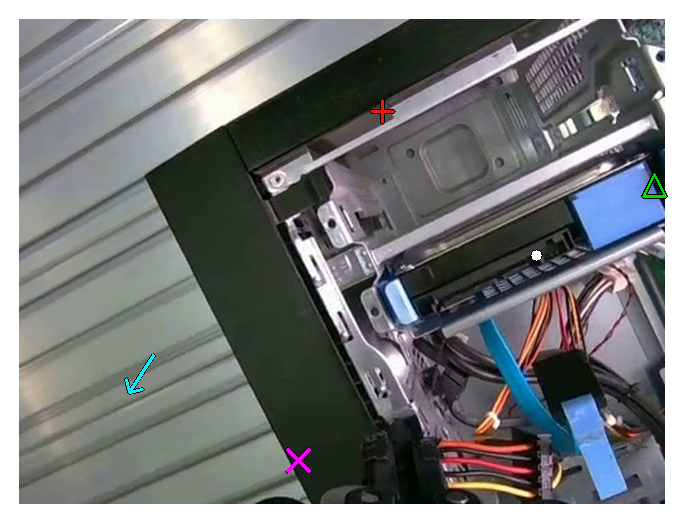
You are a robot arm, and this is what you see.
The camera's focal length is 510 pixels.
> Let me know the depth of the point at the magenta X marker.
around 18.6 cm
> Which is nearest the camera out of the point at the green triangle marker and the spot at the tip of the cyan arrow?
the point at the green triangle marker
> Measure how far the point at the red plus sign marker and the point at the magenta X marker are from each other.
around 12.7 cm
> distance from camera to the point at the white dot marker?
around 18.2 cm
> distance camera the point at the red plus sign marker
around 17.1 cm
